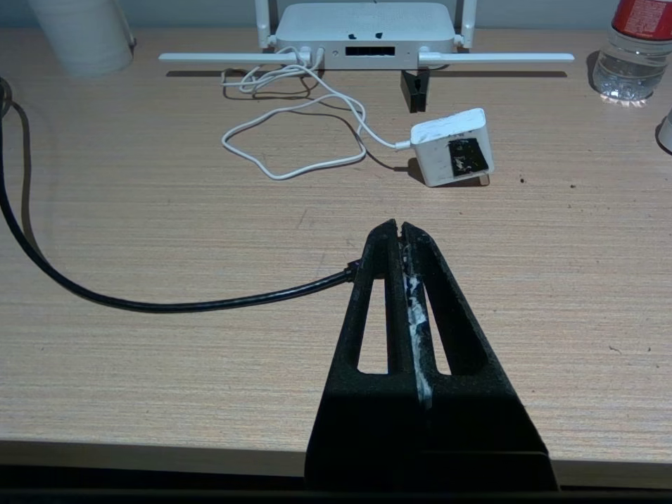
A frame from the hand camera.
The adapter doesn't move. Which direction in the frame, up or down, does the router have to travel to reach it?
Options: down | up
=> down
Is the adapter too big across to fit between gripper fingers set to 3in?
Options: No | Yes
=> No
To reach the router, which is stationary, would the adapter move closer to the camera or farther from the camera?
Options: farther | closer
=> farther
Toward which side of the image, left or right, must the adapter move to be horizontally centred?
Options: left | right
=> left
